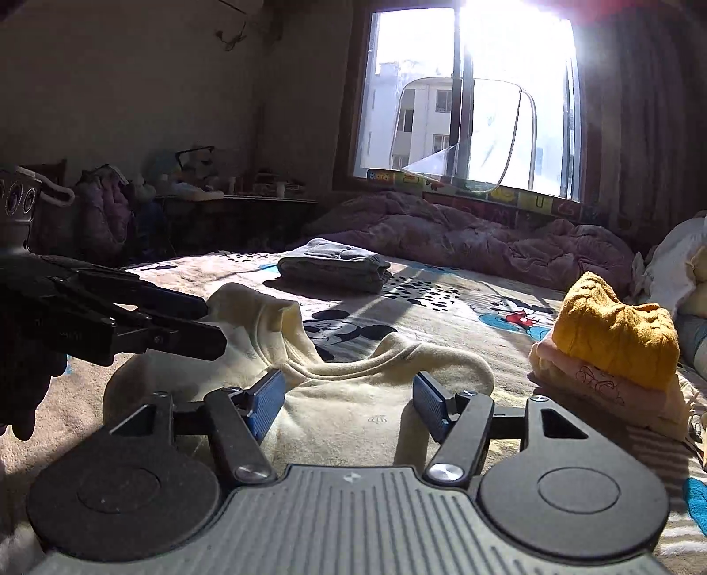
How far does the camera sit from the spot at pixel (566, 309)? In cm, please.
about 33.7 centimetres
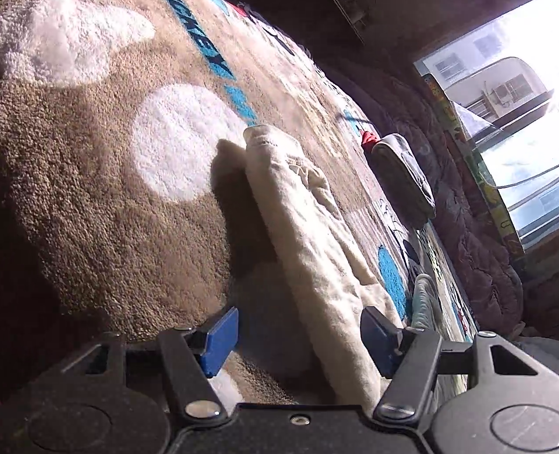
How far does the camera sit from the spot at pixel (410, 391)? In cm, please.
about 6.2 centimetres
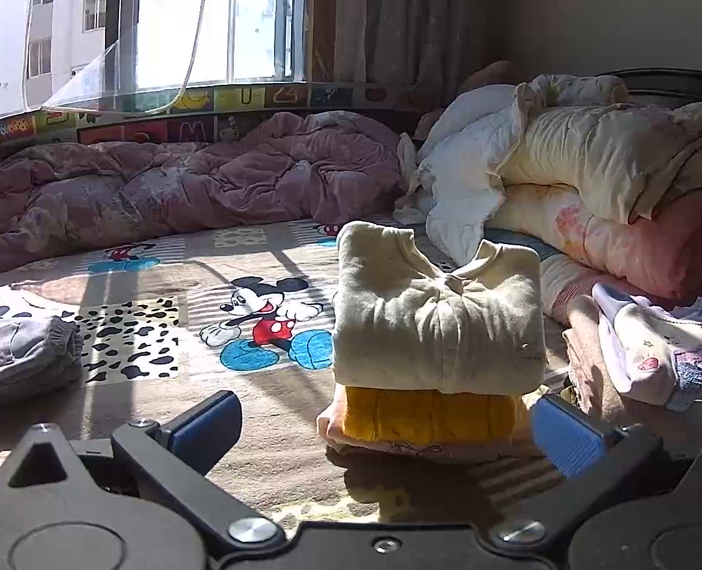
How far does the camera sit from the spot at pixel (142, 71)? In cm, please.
about 139.5 centimetres
